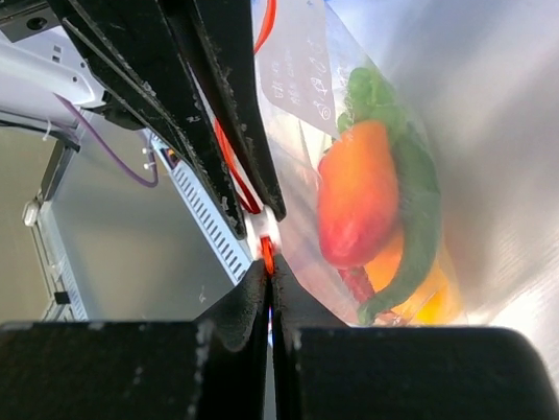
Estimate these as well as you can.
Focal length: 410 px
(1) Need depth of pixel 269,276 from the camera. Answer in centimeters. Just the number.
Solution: 12.1
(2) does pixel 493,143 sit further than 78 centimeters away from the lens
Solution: no
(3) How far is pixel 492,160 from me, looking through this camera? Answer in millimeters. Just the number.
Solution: 339
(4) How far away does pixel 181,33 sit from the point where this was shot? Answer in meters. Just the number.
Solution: 0.103
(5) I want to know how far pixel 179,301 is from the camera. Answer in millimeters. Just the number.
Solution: 589
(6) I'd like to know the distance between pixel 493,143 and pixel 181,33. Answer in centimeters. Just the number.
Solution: 31.2
